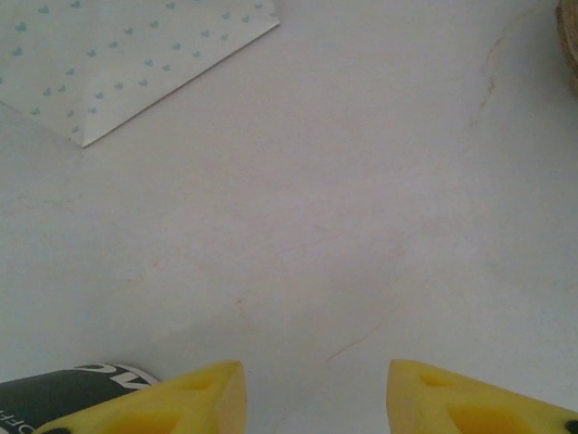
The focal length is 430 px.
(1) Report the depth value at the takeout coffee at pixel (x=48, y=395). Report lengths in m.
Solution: 0.127 m.
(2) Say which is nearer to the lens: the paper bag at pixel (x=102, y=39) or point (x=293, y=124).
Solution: The paper bag at pixel (x=102, y=39).
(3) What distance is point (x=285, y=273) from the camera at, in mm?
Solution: 183 mm.
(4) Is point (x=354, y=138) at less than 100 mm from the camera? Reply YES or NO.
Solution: NO.
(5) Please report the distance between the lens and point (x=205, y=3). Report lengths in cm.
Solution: 17.1 cm.
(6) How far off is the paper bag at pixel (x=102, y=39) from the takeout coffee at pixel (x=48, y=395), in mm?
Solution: 125 mm.
